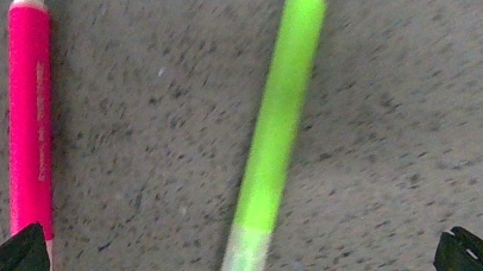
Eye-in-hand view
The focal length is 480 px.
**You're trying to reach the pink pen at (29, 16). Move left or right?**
Left.

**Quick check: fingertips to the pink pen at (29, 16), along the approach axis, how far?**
4 in.

